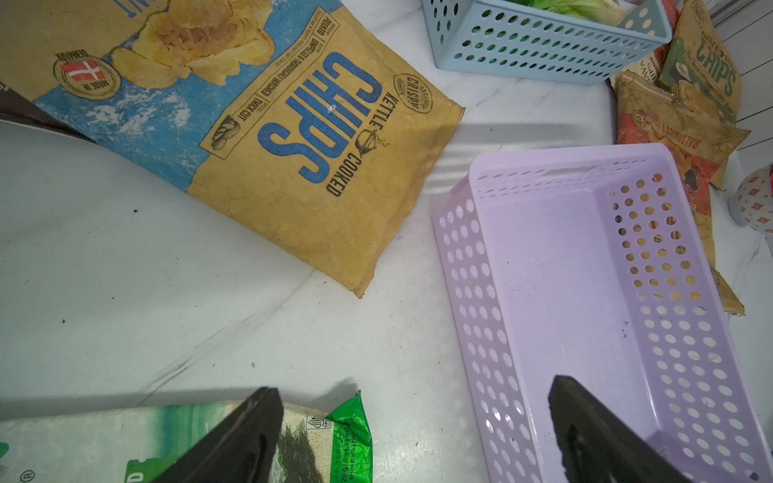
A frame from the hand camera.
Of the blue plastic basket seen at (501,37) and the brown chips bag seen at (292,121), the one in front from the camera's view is the brown chips bag.
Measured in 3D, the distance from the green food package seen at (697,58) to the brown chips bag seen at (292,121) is 24.7 inches.
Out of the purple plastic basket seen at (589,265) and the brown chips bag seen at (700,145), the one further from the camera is the brown chips bag.
